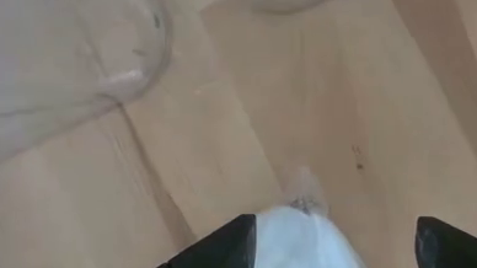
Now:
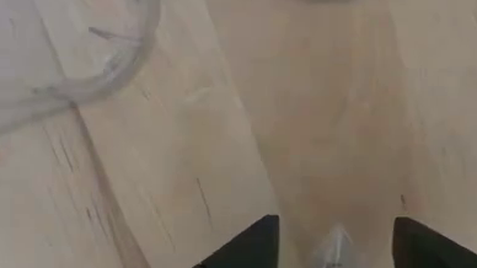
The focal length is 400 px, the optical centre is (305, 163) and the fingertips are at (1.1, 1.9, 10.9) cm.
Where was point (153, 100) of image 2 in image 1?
[173, 95]
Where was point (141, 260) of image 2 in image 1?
[178, 213]
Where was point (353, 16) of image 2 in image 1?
[305, 22]
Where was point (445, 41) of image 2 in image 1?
[370, 32]
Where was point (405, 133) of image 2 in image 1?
[350, 103]
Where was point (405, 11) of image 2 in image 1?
[342, 14]
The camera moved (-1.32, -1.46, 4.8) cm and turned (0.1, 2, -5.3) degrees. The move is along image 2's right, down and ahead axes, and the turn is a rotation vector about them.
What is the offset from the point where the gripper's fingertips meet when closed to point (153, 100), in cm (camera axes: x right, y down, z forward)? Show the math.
Match in image 1: (173, 95)
Lens distortion: small
Without the rotation = (173, 95) rotated by (-0.1, -2, 5.3) degrees = (164, 82)
Parallax in y = 82 - 100 = -18 px
Pixels from centre = 82 - 163 = -81 px
Depth = (focal length * move down - pixels from centre * move ahead) / parallax = (400 * (-1.46) - (-81) * 4.8) / (-18) = (-584 - (-388.8)) / (-18) = -195.2 / (-18) = 10.8 cm
Right of the camera = (x - centre x) * depth / focal length = (153 - 305) * 10.8 / 400 = -4.1 cm
Down from the camera = (y - centre y) * depth / focal length = (100 - 163) * 10.8 / 400 = -1.7 cm
From the fingertips = (right, down, depth) - fingertips = (-4.1, -1.7, 10.8) - (1.1, 1.9, 10.9) = (-5.2, -3.6, -0.1) cm
Between the fingers? no
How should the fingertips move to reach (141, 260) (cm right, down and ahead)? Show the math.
Match in image 1: (178, 213)
Lens distortion: small
Without the rotation = (178, 213) rotated by (-0.1, -2, 5.3) degrees = (158, 202)
Parallax in y = 202 - 260 = -58 px
Pixels from centre = 202 - 163 = 39 px
Depth = (focal length * move down - pixels from centre * move ahead) / parallax = (400 * (-1.46) - 39 * 4.8) / (-58) = (-584 - 187.2) / (-58) = -771.2 / (-58) = 13.3 cm
Right of the camera = (x - centre x) * depth / focal length = (141 - 305) * 13.3 / 400 = -5.5 cm
Down from the camera = (y - centre y) * depth / focal length = (260 - 163) * 13.3 / 400 = 3.2 cm
From the fingertips = (right, down, depth) - fingertips = (-5.5, 3.2, 13.3) - (1.1, 1.9, 10.9) = (-6.6, 1.3, 2.4) cm
Between the fingers? no
